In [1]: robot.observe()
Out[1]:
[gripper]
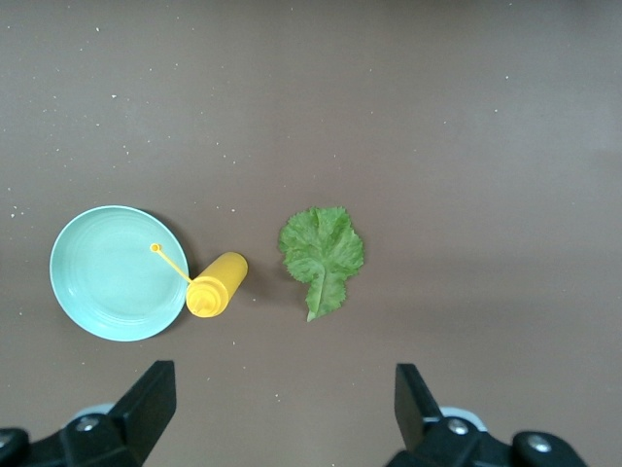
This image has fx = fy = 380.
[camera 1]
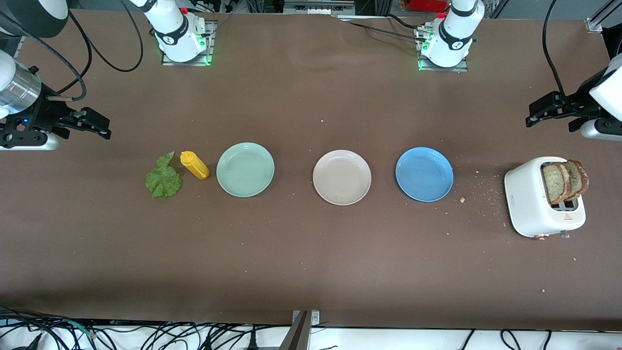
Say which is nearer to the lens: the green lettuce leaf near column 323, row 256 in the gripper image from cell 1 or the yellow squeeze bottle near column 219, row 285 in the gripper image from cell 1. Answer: The yellow squeeze bottle
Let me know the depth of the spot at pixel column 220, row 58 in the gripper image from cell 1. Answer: About 51.1 centimeters
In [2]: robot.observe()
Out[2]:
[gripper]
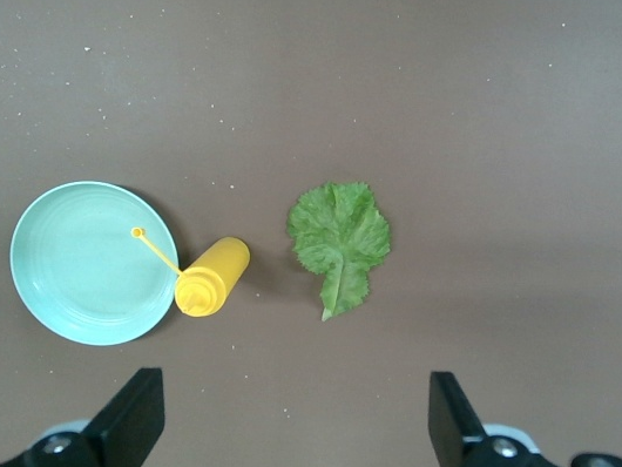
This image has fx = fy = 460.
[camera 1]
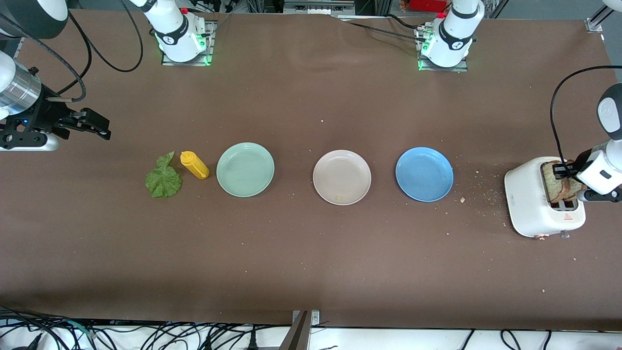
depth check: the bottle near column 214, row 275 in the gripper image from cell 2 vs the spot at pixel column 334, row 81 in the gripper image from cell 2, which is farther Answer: The spot at pixel column 334, row 81 in the gripper image from cell 2
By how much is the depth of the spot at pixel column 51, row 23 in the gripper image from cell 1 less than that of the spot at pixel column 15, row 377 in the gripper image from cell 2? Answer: 9.8 centimeters
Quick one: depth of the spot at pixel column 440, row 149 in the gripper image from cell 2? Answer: About 52.5 centimeters
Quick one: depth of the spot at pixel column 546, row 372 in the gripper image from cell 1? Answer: About 57.8 centimeters
